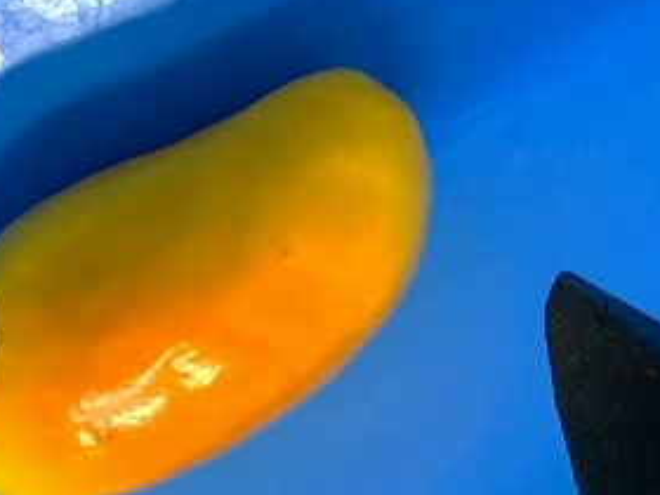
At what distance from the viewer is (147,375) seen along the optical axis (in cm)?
16.5

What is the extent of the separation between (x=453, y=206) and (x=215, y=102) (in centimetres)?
5.9

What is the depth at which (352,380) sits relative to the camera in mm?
202

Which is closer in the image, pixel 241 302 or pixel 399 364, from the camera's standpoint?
pixel 241 302

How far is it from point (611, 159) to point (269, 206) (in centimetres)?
8.0

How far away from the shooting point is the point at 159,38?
0.599ft

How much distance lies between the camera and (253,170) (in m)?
0.170

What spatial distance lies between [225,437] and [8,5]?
0.308 ft

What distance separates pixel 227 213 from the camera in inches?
6.61

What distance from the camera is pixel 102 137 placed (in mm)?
195

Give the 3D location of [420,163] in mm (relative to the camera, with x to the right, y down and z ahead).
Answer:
(18, -17, 185)

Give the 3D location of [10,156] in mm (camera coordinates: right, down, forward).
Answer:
(-70, -20, 192)

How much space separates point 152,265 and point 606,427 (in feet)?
0.271

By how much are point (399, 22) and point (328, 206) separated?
50 millimetres

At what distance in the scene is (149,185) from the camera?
6.82 inches

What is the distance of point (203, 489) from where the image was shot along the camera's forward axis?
0.668ft

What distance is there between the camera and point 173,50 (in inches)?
7.28

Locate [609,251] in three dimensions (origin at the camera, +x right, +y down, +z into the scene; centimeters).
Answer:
(5.7, 0.0, 19.3)

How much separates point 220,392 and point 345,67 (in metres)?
0.076

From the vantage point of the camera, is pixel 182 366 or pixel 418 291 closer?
pixel 182 366

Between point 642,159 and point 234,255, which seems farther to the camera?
point 642,159
